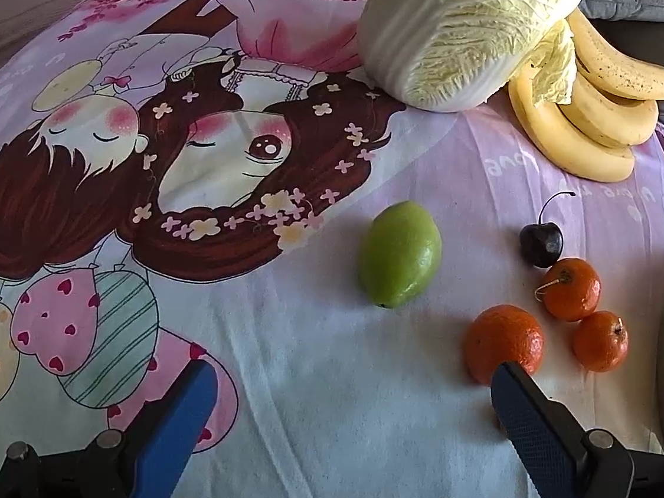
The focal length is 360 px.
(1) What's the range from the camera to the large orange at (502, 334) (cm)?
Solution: 14.9 cm.
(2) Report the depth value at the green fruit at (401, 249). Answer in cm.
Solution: 16.2 cm.
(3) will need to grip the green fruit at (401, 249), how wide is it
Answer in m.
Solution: 0.037 m.
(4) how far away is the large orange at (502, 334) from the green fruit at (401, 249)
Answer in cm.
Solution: 6.0 cm.
